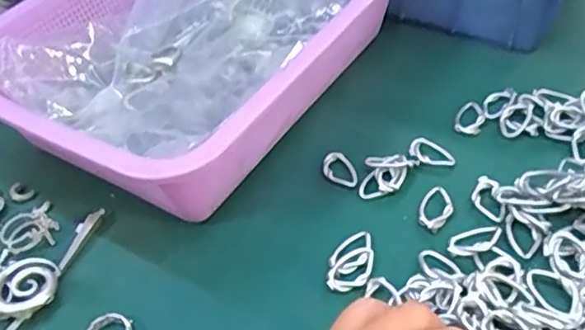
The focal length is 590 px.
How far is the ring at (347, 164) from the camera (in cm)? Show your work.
Opposite edges: (340, 152), (340, 184)
True span ≈ 2.1 cm
Span in the image = 184 - 152 = 32 px
Depth = focal length * true span / span in the image = 590 * 2.1 / 32 = 38.7 cm
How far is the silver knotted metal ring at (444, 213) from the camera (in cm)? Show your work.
Opposite edges: (446, 191), (421, 225)
True span ≈ 2.6 cm
Span in the image = sqrt((446 - 421)^2 + (225 - 191)^2) = 42 px
Depth = focal length * true span / span in the image = 590 * 2.6 / 42 = 36.5 cm
